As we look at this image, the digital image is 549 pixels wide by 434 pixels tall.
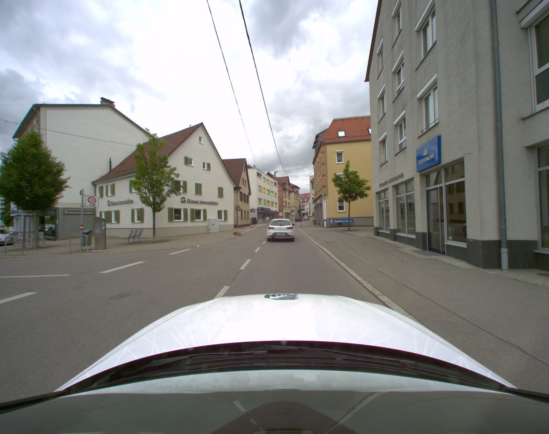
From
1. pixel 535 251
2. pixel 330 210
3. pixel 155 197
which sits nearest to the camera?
pixel 535 251

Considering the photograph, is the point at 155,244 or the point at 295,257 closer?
the point at 295,257

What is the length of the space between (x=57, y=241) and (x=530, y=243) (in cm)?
2852

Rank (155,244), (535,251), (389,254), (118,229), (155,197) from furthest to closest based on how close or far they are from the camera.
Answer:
1. (118,229)
2. (155,197)
3. (155,244)
4. (389,254)
5. (535,251)

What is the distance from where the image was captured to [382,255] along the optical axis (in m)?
7.25

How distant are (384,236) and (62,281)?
14134mm

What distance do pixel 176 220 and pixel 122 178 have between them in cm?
605

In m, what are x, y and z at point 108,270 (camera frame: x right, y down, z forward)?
(-5.19, 1.65, 6.28)

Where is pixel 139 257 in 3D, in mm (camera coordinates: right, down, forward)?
(-5722, 1711, 8463)

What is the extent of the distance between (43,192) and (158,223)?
6.43 m

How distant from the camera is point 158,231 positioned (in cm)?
1654

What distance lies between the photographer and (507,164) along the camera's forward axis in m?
5.24

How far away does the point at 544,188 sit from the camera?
510cm

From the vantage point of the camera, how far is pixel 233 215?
80.4 feet

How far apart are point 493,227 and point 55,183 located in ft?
68.5

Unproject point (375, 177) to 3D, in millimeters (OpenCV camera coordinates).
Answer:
(6512, -2527, 13780)

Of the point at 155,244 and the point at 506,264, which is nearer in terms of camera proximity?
the point at 506,264

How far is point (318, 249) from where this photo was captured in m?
9.66

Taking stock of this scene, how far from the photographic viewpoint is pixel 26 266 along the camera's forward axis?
24.7 ft

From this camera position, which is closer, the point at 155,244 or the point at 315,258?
the point at 315,258

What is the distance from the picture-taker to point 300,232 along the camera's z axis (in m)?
20.1

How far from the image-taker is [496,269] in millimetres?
5159

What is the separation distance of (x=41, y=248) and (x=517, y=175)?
22.6 meters
